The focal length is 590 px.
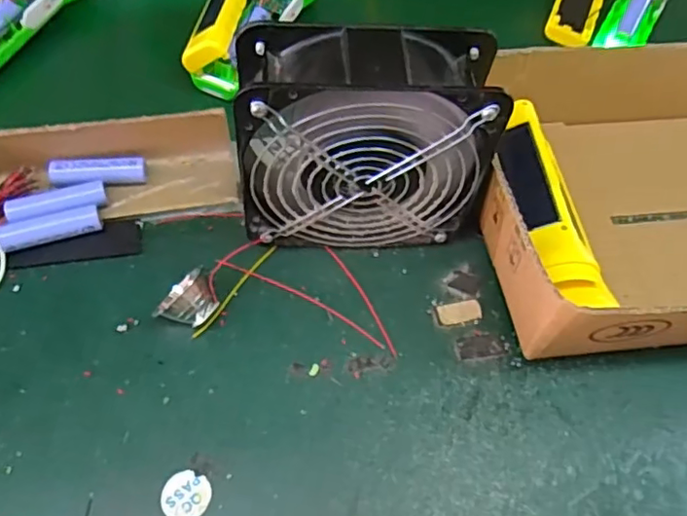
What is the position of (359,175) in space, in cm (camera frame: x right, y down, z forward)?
(1.0, -4.9, 35.5)

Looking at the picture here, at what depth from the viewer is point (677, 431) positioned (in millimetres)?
375

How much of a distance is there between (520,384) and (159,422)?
8.96 inches

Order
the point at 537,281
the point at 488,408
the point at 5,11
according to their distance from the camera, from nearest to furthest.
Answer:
the point at 537,281 → the point at 488,408 → the point at 5,11

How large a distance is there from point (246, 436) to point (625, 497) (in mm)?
228

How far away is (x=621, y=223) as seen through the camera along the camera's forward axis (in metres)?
0.449

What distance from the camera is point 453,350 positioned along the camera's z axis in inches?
15.50

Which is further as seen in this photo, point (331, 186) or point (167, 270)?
point (167, 270)

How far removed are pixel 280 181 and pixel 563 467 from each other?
0.797 ft

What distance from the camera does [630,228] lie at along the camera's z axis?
443mm

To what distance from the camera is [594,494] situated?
35.3 centimetres

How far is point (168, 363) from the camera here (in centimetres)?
37.6

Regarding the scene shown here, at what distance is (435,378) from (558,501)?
100 millimetres

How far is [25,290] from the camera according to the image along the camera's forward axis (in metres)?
0.399

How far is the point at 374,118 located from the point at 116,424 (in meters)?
0.234

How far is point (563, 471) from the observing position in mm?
359

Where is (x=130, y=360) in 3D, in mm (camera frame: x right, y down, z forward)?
(-135, 65, 376)

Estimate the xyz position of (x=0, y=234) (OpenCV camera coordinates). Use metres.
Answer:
(-0.230, -0.016, 0.398)

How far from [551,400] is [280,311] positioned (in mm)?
185

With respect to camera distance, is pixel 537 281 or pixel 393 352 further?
pixel 393 352

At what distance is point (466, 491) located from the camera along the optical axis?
1.147 feet

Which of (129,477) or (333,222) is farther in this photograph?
(333,222)

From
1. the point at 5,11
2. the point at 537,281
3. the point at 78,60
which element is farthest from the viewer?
the point at 78,60
